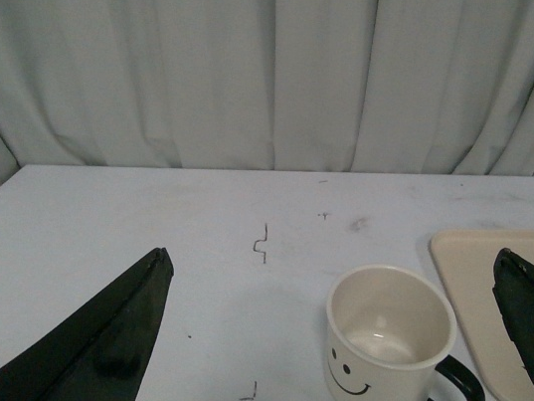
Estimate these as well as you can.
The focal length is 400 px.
| fingertip centering move for the handle | 108 mm to the right, then 188 mm down |
| forward gap from the fingertips along the gripper's pointing direction to the handle | 86 mm |
| three-part gripper move to the mug | 88 mm to the right, then 239 mm down, then 171 mm forward |
